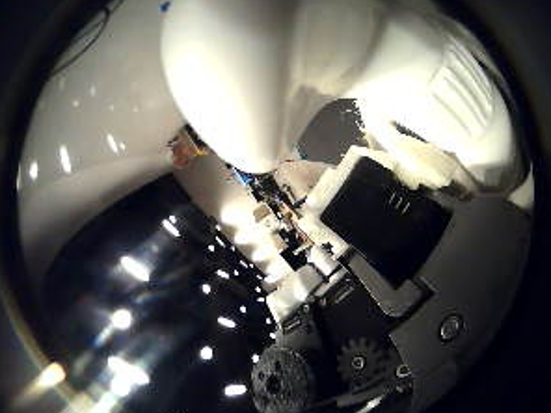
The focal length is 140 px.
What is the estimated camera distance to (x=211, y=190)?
17.853 ft

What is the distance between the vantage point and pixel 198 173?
5068mm

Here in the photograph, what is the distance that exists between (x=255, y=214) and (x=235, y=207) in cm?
93.0

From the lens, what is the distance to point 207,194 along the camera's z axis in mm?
5485

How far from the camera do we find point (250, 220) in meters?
6.170

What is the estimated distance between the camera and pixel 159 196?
12.509 feet

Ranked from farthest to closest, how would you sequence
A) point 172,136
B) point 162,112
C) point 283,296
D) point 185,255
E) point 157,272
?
point 185,255 > point 157,272 > point 172,136 > point 162,112 > point 283,296

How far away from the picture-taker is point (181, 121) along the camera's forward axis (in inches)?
56.98

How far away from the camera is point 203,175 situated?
514.0cm

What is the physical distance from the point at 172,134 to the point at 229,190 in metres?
3.982

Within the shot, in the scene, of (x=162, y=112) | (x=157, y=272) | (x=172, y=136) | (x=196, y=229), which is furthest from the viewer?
(x=196, y=229)

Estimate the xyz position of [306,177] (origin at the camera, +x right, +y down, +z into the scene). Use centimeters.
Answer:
(61.4, -57.2, 273.7)

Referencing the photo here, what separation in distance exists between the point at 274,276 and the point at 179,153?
6516 millimetres

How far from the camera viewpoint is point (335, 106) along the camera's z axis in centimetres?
29.6

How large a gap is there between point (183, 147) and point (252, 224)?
478.0 cm

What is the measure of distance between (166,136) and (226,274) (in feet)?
15.130

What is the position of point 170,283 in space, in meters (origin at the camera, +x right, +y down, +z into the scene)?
(-2.474, 1.871, 2.598)

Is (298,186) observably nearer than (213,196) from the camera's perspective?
Yes

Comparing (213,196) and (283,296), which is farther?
(213,196)

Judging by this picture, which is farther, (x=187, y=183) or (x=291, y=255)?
(x=187, y=183)

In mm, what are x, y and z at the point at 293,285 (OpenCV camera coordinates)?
(58, 264, 434)

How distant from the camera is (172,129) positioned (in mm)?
1465

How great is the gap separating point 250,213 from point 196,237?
2.419 m
